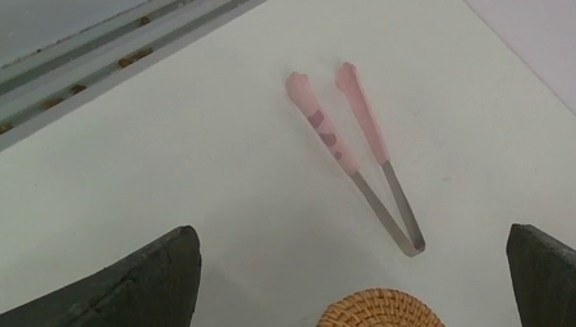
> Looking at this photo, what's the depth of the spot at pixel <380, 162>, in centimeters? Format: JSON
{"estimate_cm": 48.4}
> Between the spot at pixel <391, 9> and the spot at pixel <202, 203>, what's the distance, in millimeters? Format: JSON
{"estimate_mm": 326}
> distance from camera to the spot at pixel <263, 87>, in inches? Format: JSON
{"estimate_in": 18.6}
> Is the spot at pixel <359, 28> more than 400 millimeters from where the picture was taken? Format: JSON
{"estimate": true}
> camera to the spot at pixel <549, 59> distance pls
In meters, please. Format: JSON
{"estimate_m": 0.637}
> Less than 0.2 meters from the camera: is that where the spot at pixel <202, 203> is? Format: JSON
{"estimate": false}
